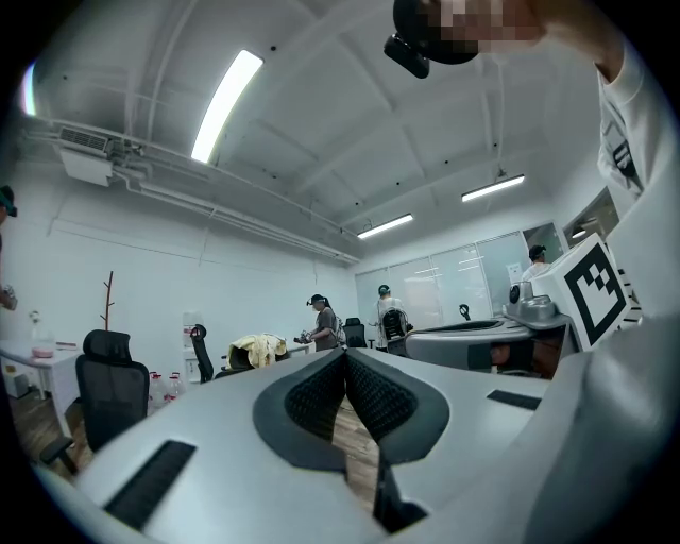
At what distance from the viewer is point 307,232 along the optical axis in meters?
3.57

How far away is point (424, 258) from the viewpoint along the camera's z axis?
3.50 metres

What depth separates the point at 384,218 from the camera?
392.6cm

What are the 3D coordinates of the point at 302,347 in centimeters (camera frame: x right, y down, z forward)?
(-67.4, 132.8, 258.3)

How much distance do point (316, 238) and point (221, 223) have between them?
6.641 feet

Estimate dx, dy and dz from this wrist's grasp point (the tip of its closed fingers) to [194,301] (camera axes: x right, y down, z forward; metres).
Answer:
(-2.063, 0.366, 1.667)

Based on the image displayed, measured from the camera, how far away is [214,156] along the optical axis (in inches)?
65.75

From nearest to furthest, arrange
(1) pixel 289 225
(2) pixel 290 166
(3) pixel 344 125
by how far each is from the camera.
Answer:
1. (3) pixel 344 125
2. (2) pixel 290 166
3. (1) pixel 289 225

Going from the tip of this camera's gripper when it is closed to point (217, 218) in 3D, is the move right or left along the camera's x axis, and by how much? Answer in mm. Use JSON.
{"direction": "left", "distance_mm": 1842}

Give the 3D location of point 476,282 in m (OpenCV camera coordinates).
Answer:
(2.821, 0.223, 2.768)

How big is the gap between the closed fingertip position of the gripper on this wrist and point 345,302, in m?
4.30

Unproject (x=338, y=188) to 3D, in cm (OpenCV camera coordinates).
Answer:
(-5.8, -169.0, 305.2)

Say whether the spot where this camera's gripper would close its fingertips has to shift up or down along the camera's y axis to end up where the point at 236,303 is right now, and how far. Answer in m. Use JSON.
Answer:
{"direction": "down", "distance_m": 0.456}

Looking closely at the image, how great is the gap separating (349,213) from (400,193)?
1252mm

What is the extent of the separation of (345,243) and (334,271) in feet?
2.96

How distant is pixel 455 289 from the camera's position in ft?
9.94

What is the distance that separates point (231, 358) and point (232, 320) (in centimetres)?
186.1

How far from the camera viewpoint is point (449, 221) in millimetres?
3213

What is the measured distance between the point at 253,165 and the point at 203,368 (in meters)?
2.96

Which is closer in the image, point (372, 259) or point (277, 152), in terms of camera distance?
point (277, 152)

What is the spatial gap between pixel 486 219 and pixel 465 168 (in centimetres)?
125.3

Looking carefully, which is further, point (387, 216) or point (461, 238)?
point (387, 216)

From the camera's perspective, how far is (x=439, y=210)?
11.080 ft

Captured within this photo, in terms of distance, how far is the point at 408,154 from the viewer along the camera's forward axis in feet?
7.52

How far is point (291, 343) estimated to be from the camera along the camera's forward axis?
285.5cm

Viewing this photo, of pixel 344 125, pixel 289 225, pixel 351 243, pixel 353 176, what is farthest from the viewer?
pixel 351 243
